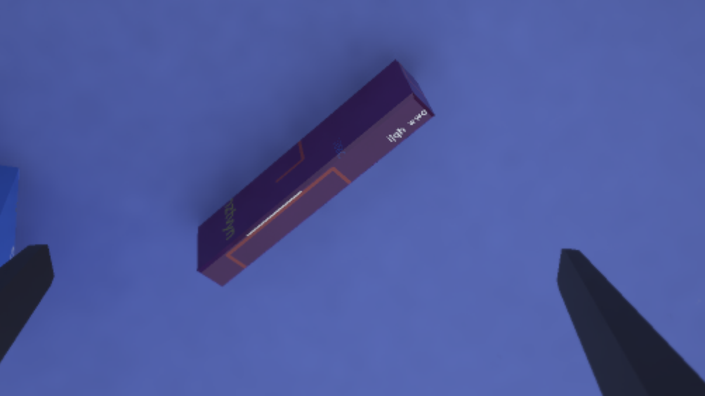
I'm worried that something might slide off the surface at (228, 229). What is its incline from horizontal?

90°

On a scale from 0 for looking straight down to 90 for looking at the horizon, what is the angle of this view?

38°

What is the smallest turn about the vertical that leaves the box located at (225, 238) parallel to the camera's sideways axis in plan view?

41°

